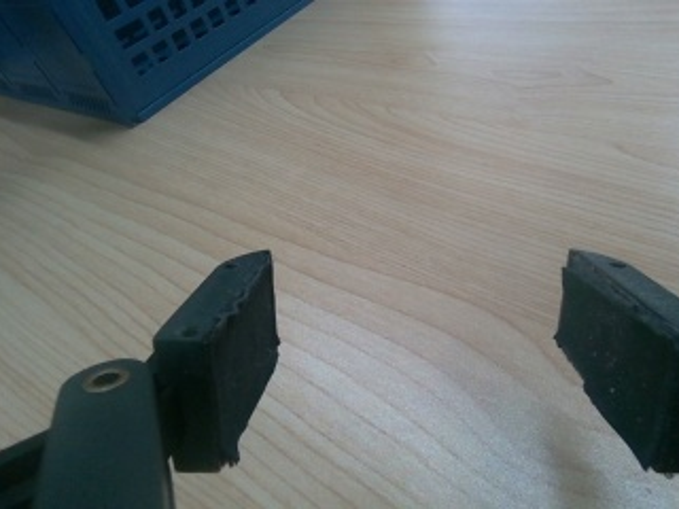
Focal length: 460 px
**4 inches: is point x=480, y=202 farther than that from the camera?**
yes

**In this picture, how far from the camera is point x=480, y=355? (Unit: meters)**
about 0.139 meters

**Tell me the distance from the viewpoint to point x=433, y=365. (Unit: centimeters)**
about 14.1 centimeters

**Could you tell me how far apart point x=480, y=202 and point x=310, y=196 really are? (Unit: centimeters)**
about 7.8 centimeters

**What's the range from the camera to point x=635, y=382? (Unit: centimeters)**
about 7.3 centimeters

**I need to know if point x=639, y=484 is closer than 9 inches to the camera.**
yes

